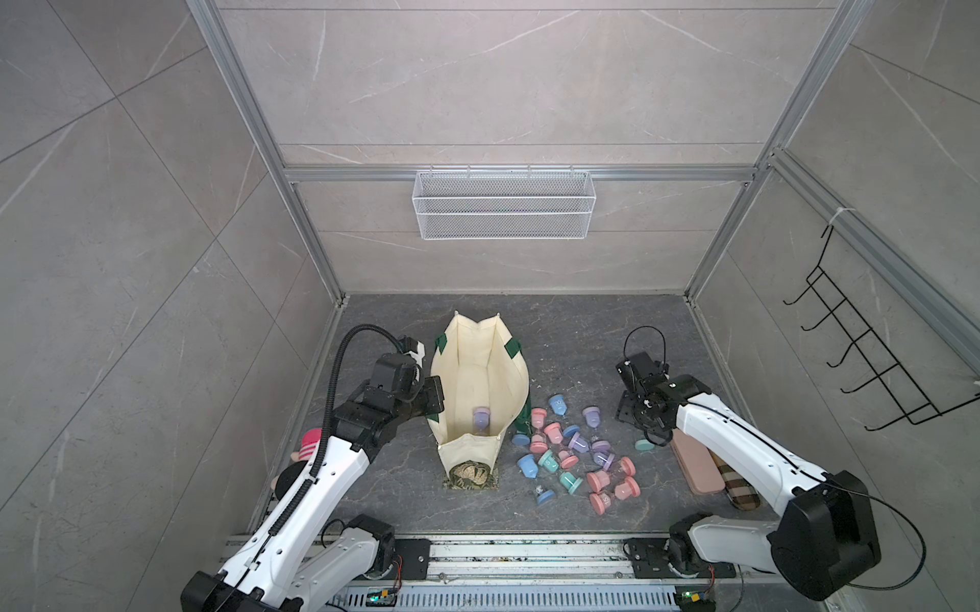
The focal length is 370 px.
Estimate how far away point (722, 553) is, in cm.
58.8
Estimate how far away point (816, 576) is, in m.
0.41
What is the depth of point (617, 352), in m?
1.09
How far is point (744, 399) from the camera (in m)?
1.04
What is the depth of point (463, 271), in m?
1.21
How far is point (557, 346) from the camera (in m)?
1.10
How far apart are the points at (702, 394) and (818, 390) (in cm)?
44.3
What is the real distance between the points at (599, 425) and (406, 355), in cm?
53.4
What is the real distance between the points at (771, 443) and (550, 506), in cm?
48.3
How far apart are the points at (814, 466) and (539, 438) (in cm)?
54.2
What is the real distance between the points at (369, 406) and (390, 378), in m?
0.06
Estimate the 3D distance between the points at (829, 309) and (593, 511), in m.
0.64
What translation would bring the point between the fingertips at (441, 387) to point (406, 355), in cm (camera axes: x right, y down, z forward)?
-4.4, -7.8, -11.9
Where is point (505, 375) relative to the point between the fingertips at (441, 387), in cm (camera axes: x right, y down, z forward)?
13.6, -1.4, 9.1
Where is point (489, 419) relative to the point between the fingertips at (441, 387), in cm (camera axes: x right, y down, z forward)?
9.9, 10.3, 14.3
